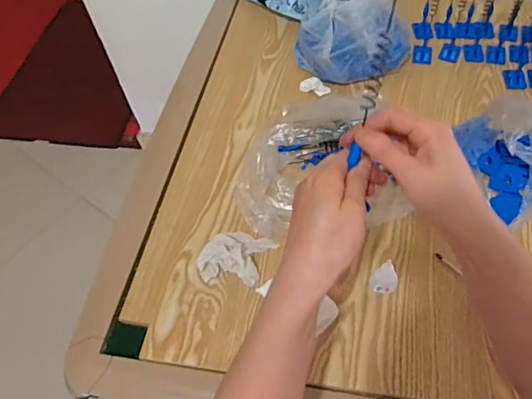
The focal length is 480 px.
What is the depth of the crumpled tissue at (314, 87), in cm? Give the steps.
Edges: (300, 82), (330, 91)
True span ≈ 5.4 cm
Apparent span = √((330 - 300)² + (91 - 82)²) = 31 px
Depth = focal length · true span / apparent span = 480 · 5.4 / 31 = 83.6 cm
